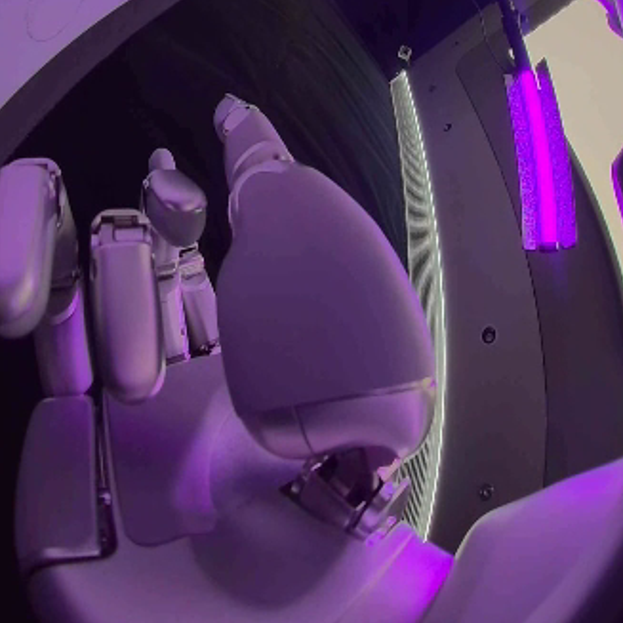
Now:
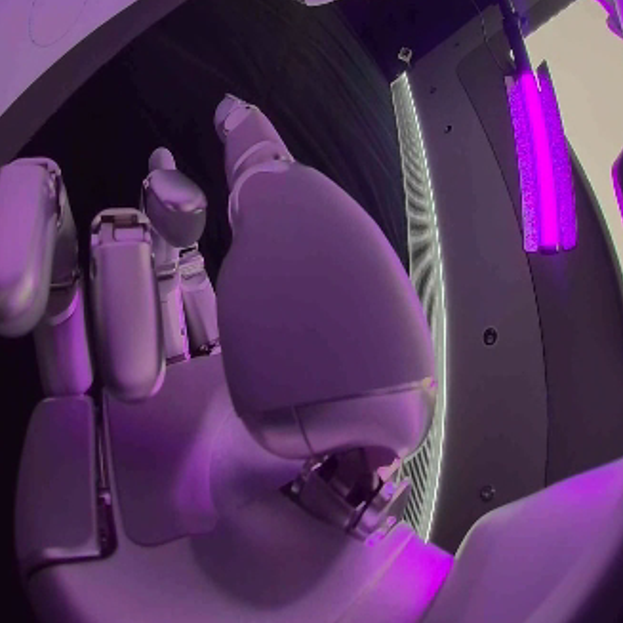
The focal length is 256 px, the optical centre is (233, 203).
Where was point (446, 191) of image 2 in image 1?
[446, 192]
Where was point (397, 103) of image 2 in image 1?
[396, 103]
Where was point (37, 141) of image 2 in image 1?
[35, 137]
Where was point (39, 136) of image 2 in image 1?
[37, 131]
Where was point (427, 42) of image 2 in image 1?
[427, 41]
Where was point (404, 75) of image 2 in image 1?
[404, 74]
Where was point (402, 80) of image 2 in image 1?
[402, 79]
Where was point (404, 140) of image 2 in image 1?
[404, 142]
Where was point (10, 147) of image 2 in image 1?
[8, 142]
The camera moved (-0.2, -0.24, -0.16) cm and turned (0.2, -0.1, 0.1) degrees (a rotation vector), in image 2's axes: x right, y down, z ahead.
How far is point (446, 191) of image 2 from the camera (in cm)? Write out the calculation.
In image 1: (446, 192)
Lens distortion: too large to triangulate
Estimated depth ≈ 174.9 cm
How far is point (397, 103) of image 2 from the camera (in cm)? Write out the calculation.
In image 1: (396, 103)
Lens distortion: too large to triangulate
Estimated depth ≈ 259.6 cm
